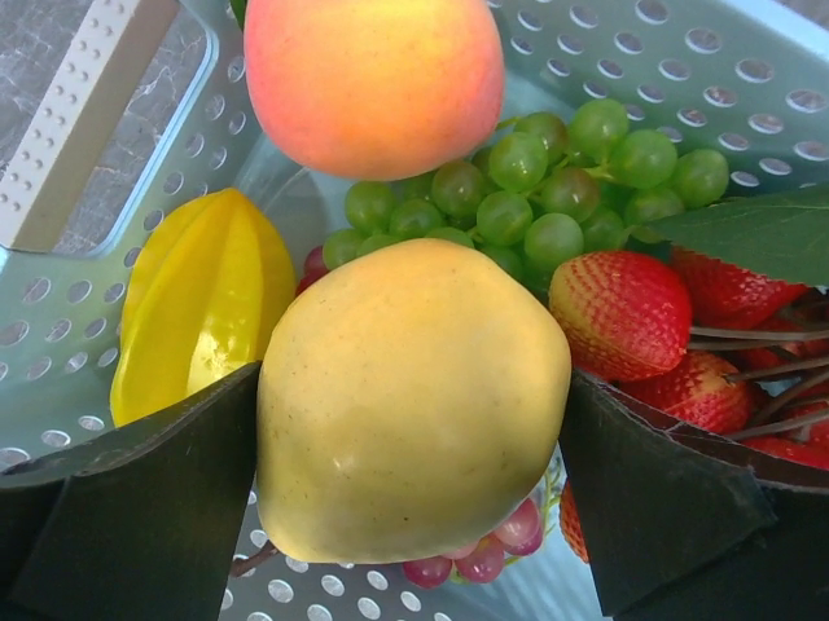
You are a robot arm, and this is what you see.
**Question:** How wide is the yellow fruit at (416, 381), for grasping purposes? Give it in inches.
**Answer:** 2.7

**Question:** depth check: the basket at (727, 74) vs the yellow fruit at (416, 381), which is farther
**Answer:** basket

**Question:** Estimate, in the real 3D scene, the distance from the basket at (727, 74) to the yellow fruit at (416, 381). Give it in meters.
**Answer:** 0.113

